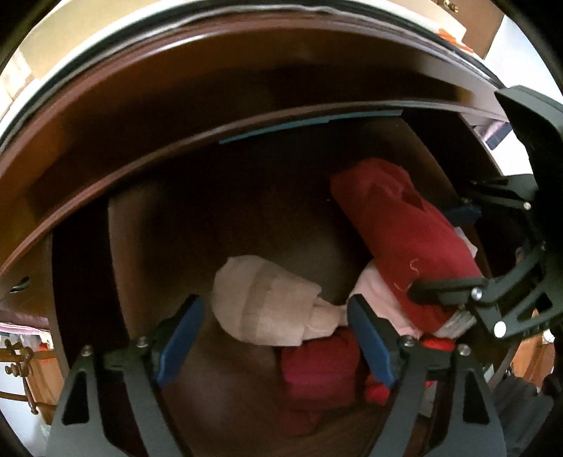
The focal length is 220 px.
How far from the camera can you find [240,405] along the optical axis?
12.5cm

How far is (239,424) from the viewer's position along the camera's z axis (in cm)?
11.8

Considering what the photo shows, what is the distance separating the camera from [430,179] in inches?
7.41

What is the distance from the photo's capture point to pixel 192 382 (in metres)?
0.13

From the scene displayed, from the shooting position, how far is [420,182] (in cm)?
18.8
